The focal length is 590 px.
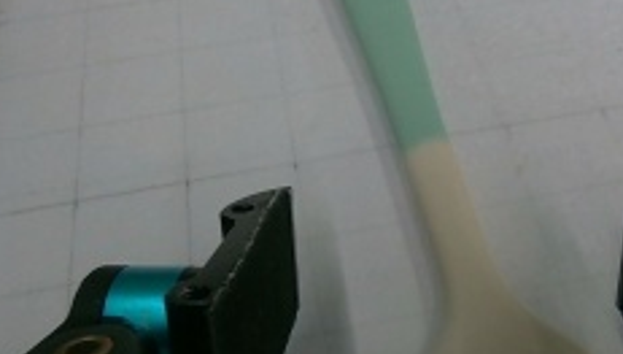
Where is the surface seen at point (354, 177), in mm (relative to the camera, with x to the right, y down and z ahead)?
(10, 0, 128)

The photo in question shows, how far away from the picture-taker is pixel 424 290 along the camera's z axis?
11.2cm

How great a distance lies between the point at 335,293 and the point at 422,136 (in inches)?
1.58

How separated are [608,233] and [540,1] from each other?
7.0cm

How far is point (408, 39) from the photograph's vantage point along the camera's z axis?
0.15 m

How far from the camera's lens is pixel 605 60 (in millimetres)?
138

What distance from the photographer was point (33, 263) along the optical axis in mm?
126

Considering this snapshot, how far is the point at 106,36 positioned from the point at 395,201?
0.09 metres

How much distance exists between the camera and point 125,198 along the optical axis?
132mm

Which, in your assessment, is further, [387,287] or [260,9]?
[260,9]

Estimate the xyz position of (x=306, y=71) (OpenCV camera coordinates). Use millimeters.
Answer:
(-1, -25, 146)

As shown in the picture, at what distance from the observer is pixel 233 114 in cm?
14.1

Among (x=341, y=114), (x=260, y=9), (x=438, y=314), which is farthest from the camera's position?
(x=260, y=9)

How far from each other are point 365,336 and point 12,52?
115 millimetres

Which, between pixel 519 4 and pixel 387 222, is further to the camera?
pixel 519 4

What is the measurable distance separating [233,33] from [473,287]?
89mm

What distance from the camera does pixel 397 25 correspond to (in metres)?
0.15

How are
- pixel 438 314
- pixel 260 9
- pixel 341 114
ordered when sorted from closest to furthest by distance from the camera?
pixel 438 314
pixel 341 114
pixel 260 9

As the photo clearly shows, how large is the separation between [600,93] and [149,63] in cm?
11.0

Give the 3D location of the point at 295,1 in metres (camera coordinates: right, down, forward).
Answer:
(-0.004, -0.046, 0.160)

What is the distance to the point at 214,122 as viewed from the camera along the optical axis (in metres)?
0.14

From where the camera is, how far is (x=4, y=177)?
138mm
